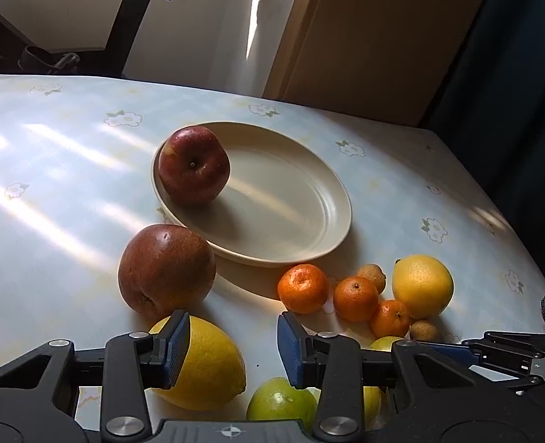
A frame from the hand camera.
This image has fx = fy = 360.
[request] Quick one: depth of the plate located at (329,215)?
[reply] 36.3 cm
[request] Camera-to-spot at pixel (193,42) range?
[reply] 100.5 cm
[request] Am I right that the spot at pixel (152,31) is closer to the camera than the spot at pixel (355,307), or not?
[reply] No
